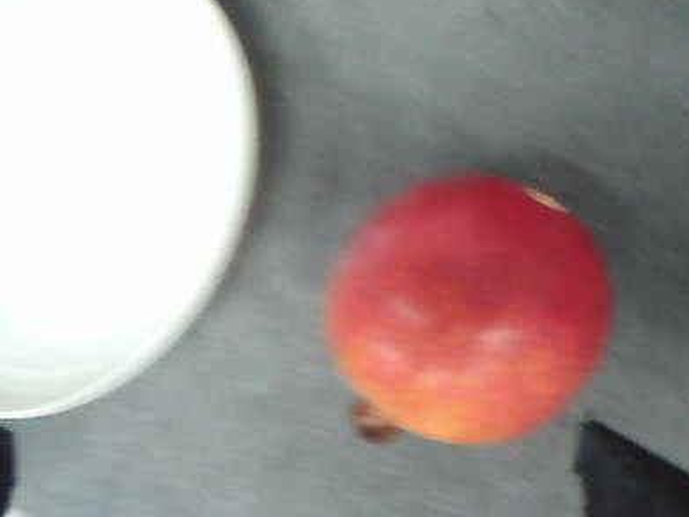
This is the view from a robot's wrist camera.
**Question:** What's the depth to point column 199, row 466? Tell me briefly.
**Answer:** Looks like 30.2 cm.

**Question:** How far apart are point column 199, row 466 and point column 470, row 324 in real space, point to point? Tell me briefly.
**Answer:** Roughly 14.1 cm.

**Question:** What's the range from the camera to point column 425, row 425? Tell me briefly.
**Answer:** Looks like 22.3 cm.

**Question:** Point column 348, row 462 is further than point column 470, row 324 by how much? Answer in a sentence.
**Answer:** My estimate is 7.4 cm.

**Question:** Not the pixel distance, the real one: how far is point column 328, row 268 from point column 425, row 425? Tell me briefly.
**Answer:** About 9.0 cm apart.

